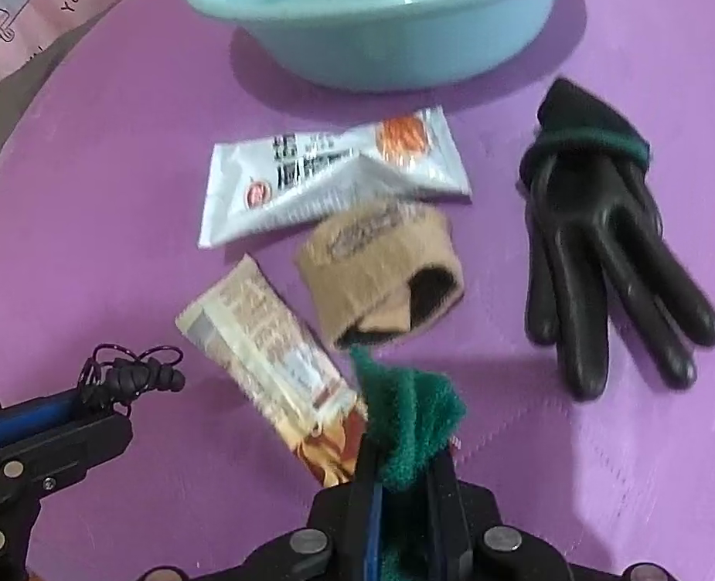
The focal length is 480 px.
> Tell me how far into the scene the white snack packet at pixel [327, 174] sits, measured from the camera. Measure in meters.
0.225 m
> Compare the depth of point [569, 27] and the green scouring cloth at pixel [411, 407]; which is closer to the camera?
the green scouring cloth at pixel [411, 407]
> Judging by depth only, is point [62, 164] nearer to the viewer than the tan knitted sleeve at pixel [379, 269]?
no
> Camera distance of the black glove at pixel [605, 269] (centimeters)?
17.4 cm
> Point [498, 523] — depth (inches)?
3.2 in
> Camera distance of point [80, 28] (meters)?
0.441 m
